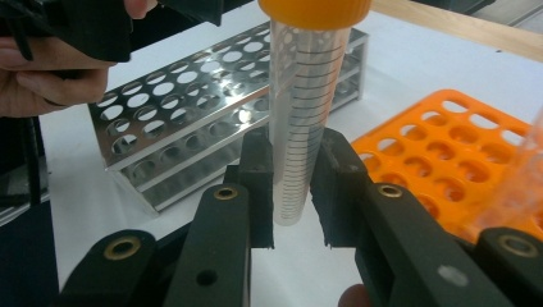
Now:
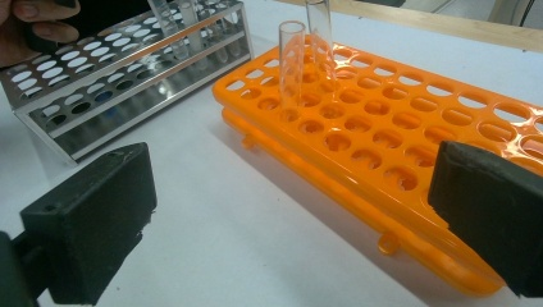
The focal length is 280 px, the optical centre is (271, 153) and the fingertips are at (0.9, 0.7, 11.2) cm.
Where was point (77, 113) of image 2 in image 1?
[167, 161]
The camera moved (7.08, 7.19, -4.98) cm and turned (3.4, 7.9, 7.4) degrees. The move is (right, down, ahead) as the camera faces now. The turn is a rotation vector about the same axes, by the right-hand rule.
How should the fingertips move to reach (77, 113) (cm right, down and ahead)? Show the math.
Match in image 1: (167, 161)
Lens distortion: small
Corrected for the turn = (167, 161) rotated by (-3.4, -7.9, -7.4) degrees = (123, 196)
Disparity in y = 196 - 113 = 83 px
Pixels from centre = 196 - 153 = 43 px
Depth = (focal length * move down - pixels from centre * move ahead) / disparity = (280 * 7.19 - 43 * (-4.98)) / 83 = (2013.2 - (-214.14)) / 83 = 2227.34 / 83 = 26.8 cm
Right of the camera ≈ -18.8 cm
Down from the camera ≈ -3.9 cm
Offset = (right, down, depth) - fingertips = (-18.8, -3.9, 26.8) - (0.9, 0.7, 11.2) = (-19.7, -4.6, 15.6) cm
Would the fingertips close on that exact spot? no
